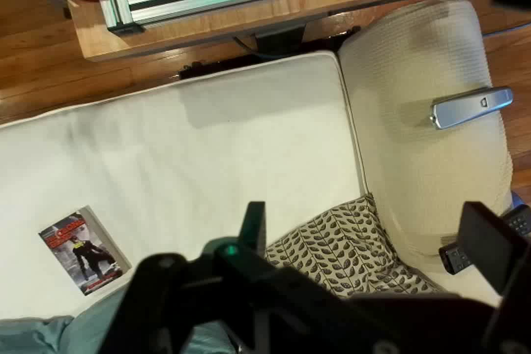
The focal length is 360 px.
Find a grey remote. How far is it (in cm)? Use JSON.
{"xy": [472, 107], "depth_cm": 61.3}
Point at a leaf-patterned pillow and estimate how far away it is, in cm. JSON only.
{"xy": [339, 246], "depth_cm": 76.0}
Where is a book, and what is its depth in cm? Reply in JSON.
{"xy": [85, 251], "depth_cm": 80.0}
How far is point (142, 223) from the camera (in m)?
0.81
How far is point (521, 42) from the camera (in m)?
1.25
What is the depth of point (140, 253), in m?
0.82
